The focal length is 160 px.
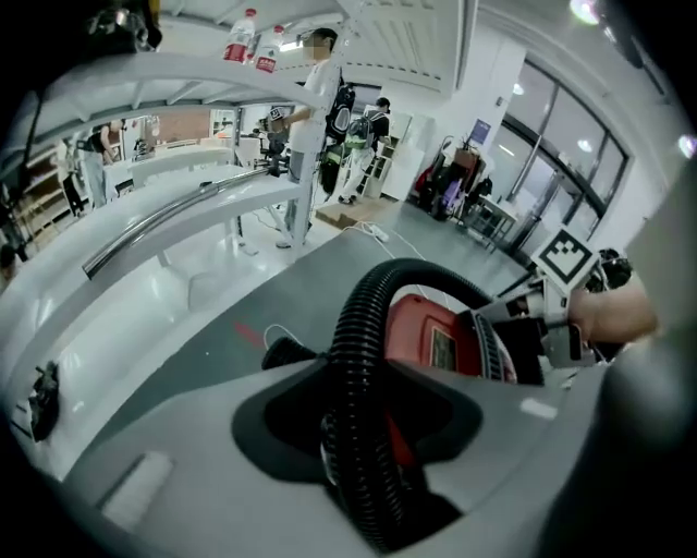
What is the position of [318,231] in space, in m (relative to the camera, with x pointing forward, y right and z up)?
(1.754, -0.372, 0.501)

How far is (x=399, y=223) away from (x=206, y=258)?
1.78 metres

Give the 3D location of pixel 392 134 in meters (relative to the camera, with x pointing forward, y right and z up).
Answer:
(2.418, 0.753, 2.646)

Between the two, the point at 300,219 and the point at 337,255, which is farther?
the point at 337,255

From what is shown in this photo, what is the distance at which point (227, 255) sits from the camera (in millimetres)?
864

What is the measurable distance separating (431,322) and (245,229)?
1.77m

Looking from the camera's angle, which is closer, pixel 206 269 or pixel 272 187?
pixel 272 187

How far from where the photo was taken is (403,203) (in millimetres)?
2775

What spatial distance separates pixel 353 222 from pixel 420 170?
2186 mm

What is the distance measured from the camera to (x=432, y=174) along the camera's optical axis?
8.210ft

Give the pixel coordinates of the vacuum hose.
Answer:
(356, 326)

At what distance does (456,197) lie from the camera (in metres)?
2.52

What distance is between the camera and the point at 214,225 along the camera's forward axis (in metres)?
0.38

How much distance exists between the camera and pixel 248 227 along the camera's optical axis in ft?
4.77

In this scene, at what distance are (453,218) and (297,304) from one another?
373.9 centimetres

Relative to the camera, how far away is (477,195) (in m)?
2.45

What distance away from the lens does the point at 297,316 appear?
24.06 inches

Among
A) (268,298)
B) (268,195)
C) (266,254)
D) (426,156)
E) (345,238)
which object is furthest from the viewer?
(426,156)
